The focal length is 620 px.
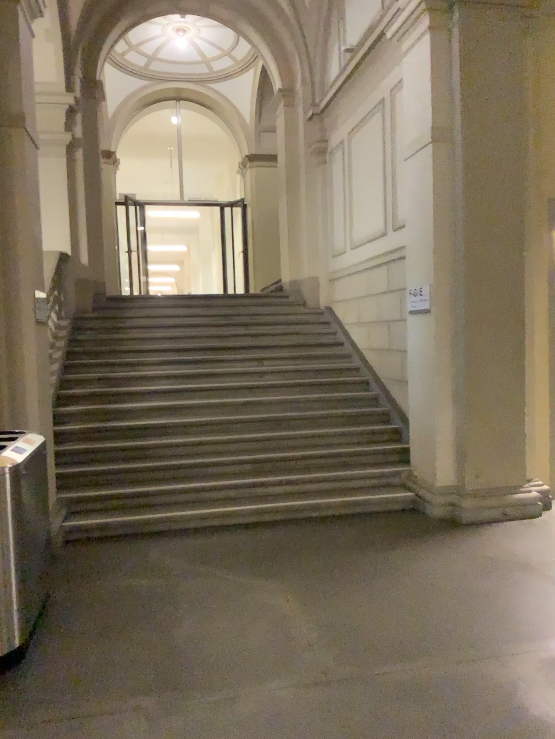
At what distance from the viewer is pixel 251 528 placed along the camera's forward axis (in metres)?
4.86

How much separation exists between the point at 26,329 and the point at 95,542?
1675 millimetres

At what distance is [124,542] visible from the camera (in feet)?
15.2

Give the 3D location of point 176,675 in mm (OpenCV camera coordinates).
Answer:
(-474, 1428, 2850)

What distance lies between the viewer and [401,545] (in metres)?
4.42

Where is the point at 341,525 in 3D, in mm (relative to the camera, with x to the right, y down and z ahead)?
(499, 1264, 4918)

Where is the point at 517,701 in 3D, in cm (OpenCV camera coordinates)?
(100, 140, 258)

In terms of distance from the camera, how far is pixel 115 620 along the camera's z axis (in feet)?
11.1

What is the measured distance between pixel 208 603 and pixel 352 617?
840 mm

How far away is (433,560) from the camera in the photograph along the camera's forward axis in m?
4.12

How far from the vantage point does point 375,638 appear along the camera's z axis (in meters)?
3.13

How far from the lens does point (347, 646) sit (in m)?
3.06

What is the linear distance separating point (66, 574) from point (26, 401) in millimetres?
1290

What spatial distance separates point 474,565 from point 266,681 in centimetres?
180

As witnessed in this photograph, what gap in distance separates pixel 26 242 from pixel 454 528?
12.7 feet

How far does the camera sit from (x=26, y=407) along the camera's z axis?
14.8 feet

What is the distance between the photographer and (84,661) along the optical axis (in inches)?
118
